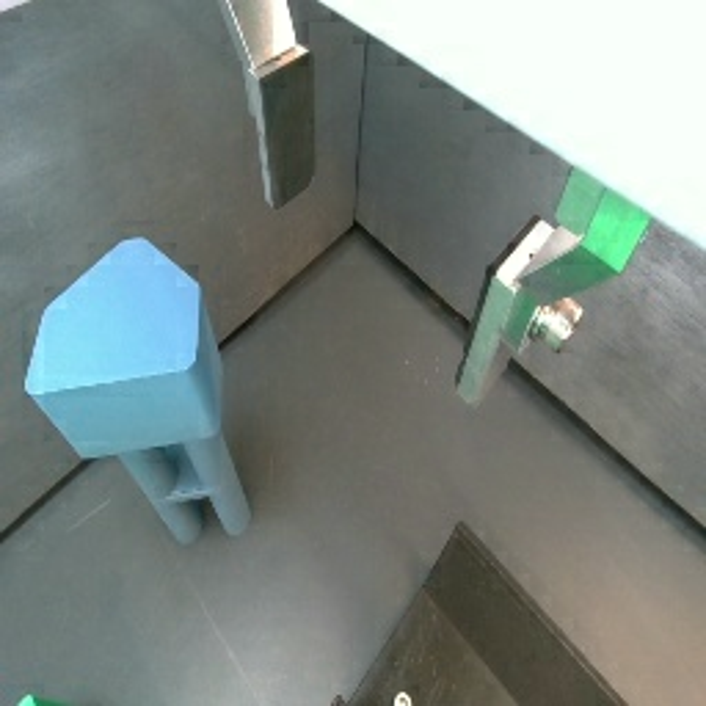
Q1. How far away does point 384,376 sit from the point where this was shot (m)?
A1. The camera is 0.341 m from point 384,376.

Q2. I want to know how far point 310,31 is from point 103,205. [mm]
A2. Around 207 mm, point to point.

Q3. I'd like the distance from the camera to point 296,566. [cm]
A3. Its depth is about 27.5 cm.

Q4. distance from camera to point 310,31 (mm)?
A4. Point 310,31 sits about 375 mm away.

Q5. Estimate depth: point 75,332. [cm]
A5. It's about 17.0 cm away.

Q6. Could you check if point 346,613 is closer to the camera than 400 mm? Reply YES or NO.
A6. YES

